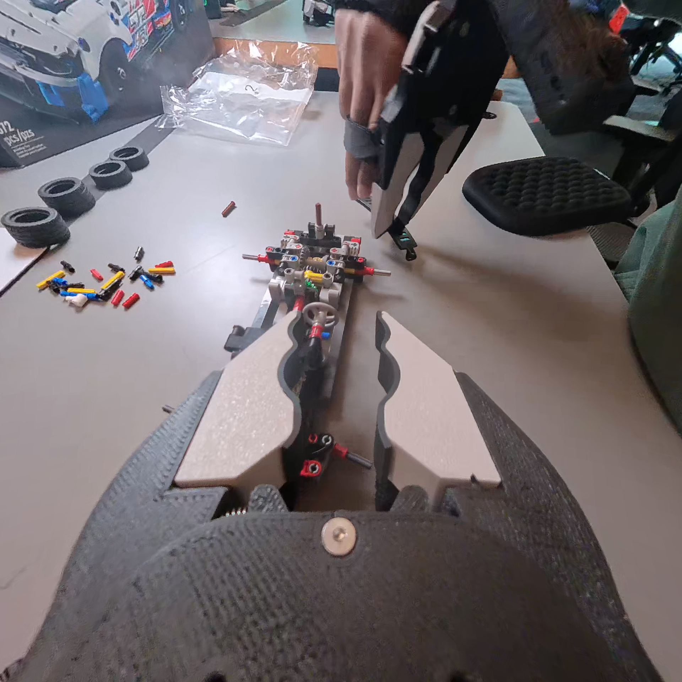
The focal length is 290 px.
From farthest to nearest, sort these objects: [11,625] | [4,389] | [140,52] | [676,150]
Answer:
[676,150] → [140,52] → [4,389] → [11,625]

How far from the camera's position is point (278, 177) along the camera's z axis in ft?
1.232

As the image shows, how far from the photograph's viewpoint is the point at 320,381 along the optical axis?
7.76 inches

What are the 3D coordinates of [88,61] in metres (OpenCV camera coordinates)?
(-0.343, -0.379, 0.389)

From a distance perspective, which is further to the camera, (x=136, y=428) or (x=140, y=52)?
(x=140, y=52)

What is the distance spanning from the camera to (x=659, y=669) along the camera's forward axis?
0.130 m

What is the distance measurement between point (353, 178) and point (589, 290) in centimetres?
23.9

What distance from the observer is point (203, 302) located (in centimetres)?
25.1

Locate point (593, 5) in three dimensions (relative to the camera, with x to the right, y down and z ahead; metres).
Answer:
(0.105, -0.140, 0.119)

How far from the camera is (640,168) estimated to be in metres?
0.787

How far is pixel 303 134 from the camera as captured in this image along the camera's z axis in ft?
1.477

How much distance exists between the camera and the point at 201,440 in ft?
0.234

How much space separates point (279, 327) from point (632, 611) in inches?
8.65

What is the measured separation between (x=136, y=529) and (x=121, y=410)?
0.589 feet

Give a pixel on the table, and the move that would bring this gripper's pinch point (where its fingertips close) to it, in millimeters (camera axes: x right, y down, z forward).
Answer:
(480, 313), offset (121, -9, 96)

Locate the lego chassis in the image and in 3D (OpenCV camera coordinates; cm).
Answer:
[313,272], at (-2.3, -5.7, 23.9)

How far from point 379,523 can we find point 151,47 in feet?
2.252

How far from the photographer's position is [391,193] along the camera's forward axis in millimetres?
232

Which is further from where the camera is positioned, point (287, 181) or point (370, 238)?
point (287, 181)
